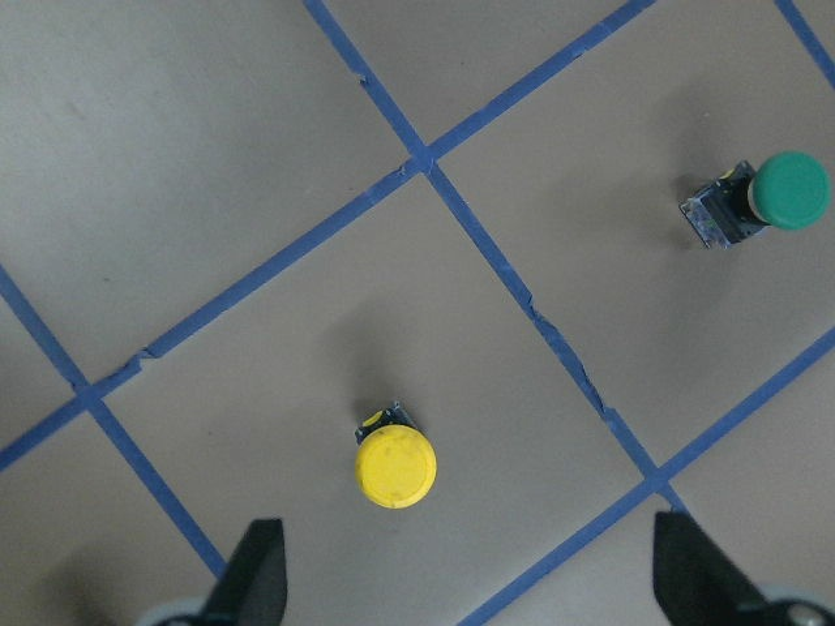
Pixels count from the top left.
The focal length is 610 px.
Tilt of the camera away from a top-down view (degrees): 2 deg
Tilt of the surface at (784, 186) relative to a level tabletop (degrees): 8 deg
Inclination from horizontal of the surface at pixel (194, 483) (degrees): 0 deg
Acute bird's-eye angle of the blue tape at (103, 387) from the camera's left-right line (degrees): 35 deg
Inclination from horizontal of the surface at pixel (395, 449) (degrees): 2 deg
